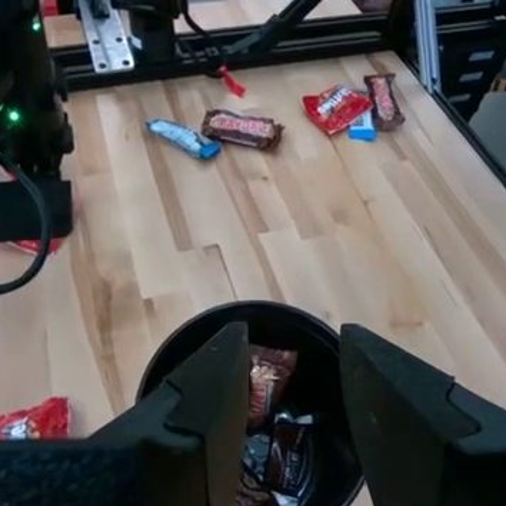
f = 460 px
Input: wrist cam says up or down from the gripper axis for the black cup at (265, 430)?
Output: down
Input: Robot, how far forward along the tool axis is the black cup at (265, 430) from your fingertips? [inches] Number only.
Output: 8.3
